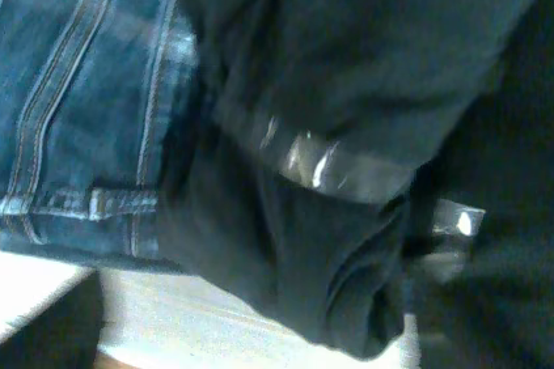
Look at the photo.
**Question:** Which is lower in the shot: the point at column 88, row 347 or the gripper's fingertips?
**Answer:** The point at column 88, row 347 is lower in the shot.

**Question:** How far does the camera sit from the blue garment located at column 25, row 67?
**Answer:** 7.3 inches from the camera.

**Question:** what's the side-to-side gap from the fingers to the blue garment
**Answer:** Around 3.7 inches left.

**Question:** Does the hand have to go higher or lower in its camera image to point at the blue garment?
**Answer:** Up.

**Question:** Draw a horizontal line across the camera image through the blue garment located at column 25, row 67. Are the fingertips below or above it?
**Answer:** In the camera image, the fingertips are below the blue garment located at column 25, row 67.

